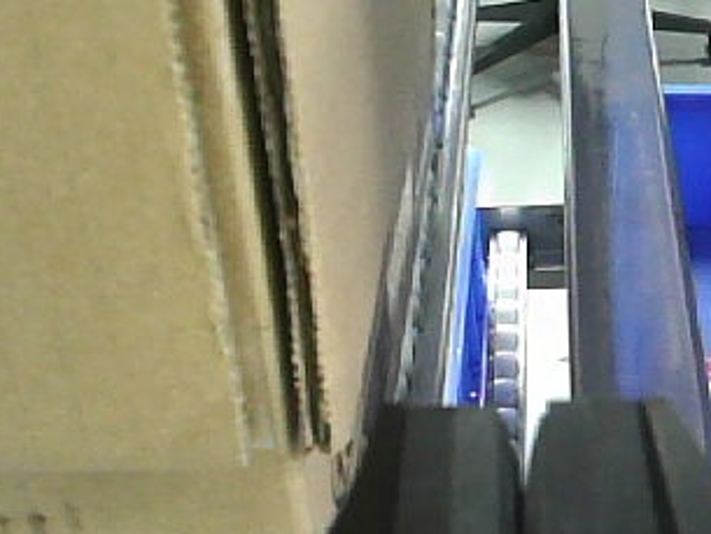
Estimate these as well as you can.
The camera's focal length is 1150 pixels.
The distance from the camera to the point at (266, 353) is 17.2cm.
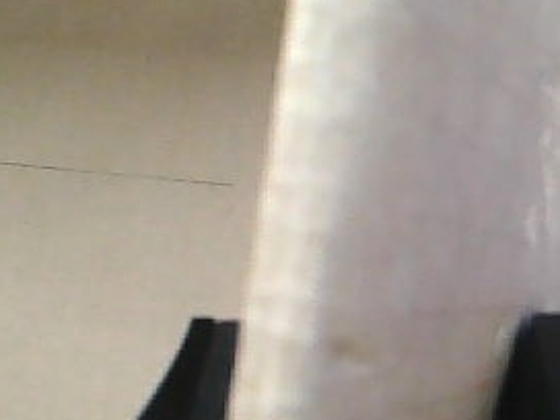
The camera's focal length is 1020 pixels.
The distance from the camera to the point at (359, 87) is 7.0cm.
